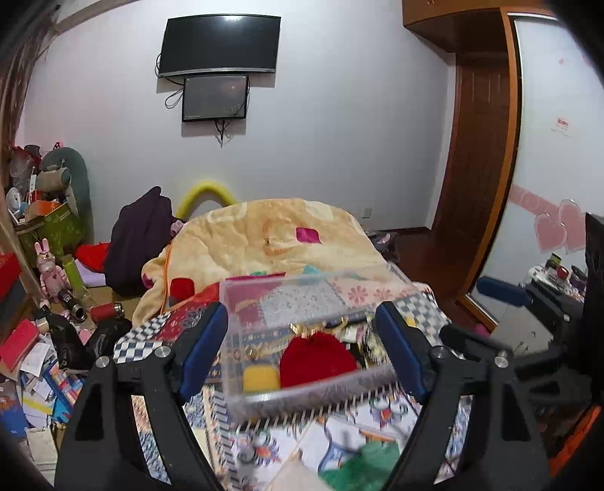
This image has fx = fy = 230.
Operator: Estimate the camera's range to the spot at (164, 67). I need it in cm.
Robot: 88.1
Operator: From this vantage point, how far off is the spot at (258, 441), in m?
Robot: 0.171
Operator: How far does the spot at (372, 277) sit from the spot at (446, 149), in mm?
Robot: 2268
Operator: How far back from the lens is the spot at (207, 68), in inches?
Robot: 38.8
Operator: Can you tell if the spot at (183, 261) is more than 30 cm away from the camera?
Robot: yep
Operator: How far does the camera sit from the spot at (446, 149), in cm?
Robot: 186.9
